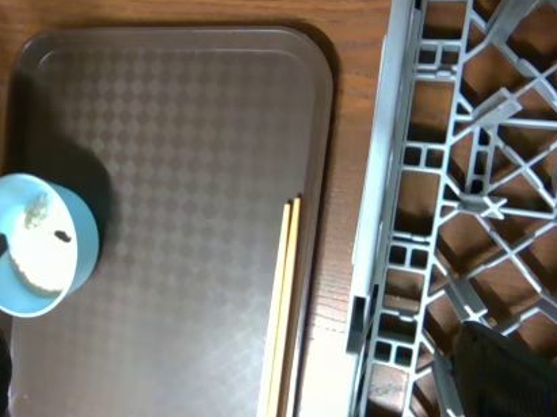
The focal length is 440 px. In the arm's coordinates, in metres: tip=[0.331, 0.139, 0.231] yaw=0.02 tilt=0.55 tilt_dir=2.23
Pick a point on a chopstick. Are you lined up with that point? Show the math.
Chopstick: at (273, 391)
Where the gripper would land: (349, 250)
Gap right in the picture ≈ -0.057 m
Gap up in the picture ≈ -0.111 m
Picture right, in the arm's axes = (cos(yaw), sin(yaw)) = (cos(0.02), sin(0.02)) = (1.000, 0.020)
Picture up, in the arm's axes = (-sin(yaw), cos(yaw)) = (-0.020, 1.000)
Move = gap right · picture right + gap up · picture up = -0.057 · (1.000, 0.020) + (-0.111) · (-0.020, 1.000) = (-0.055, -0.112) m
New position = tip + move = (0.331, 0.139) + (-0.055, -0.112) = (0.276, 0.027) m
Length of the move = √((-0.055)² + (-0.112)²) = 0.125 m
Lined up (within 0.02 m)? 0.125 ≥ 0.02, so no
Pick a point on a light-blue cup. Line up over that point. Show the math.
Light-blue cup: at (11, 194)
Where the gripper would land: (349, 250)
Gap right in the picture ≈ -0.287 m
Gap up in the picture ≈ 0.042 m
Picture right, in the arm's axes = (cos(yaw), sin(yaw)) = (cos(0.02), sin(0.02)) = (1.000, 0.020)
Picture up, in the arm's axes = (-sin(yaw), cos(yaw)) = (-0.020, 1.000)
Move = gap right · picture right + gap up · picture up = -0.287 · (1.000, 0.020) + 0.042 · (-0.020, 1.000) = (-0.288, 0.036) m
New position = tip + move = (0.331, 0.139) + (-0.288, 0.036) = (0.043, 0.175) m
Length of the move = √((-0.288)² + 0.036²) = 0.290 m
Lined up to begin with (within 0.02 m)? 0.290 ≥ 0.02, so no
